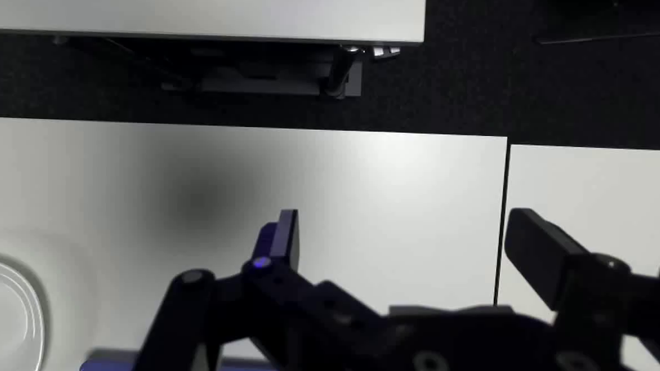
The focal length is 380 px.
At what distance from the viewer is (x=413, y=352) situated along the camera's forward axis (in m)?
0.074

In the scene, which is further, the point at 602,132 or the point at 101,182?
the point at 602,132

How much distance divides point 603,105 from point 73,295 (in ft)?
5.033

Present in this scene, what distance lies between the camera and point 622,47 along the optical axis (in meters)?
1.261

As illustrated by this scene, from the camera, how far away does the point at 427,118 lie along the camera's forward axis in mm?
1262

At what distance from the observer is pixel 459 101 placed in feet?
4.136

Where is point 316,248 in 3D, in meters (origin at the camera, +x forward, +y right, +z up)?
(0.543, -0.019, -0.089)

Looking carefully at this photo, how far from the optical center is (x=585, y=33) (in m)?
1.211

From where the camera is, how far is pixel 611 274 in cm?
10.7

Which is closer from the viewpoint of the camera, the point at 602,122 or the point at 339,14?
the point at 339,14

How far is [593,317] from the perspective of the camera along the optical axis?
0.279ft

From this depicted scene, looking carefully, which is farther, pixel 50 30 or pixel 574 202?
pixel 574 202

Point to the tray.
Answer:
(107, 370)

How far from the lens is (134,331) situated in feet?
1.790

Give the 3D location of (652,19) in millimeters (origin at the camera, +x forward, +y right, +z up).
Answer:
(1217, 1028, 530)

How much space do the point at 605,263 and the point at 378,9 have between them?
0.441 meters

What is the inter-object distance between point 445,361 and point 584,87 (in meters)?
1.498

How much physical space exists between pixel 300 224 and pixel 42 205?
13.98 inches
